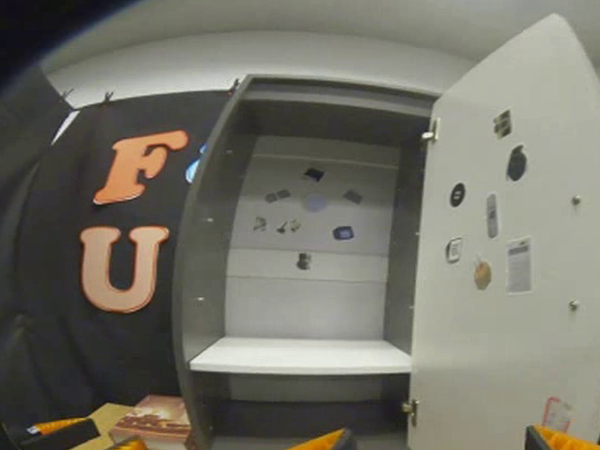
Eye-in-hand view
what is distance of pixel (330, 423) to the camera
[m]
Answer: 0.665 m
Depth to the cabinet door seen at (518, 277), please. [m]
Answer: 0.257 m
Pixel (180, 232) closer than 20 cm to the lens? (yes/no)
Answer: no
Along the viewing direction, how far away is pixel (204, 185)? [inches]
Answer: 21.7 in
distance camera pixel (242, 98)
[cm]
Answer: 63.6 cm
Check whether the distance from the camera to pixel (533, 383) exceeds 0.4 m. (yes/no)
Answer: no
